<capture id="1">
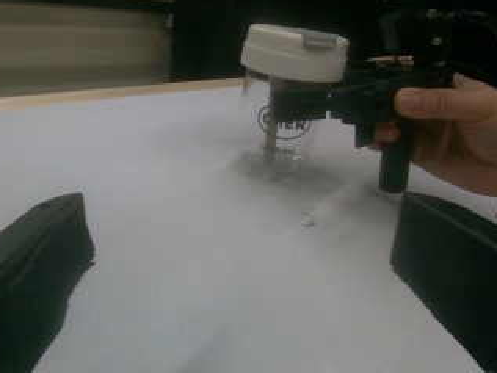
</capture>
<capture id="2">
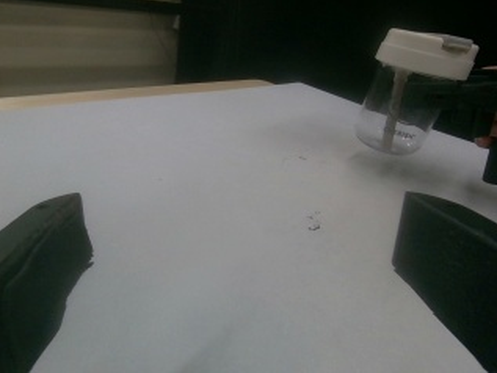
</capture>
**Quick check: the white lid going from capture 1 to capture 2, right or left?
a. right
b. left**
a.

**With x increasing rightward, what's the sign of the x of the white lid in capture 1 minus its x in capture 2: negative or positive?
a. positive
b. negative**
b.

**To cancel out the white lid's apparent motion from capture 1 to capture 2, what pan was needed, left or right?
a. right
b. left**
a.

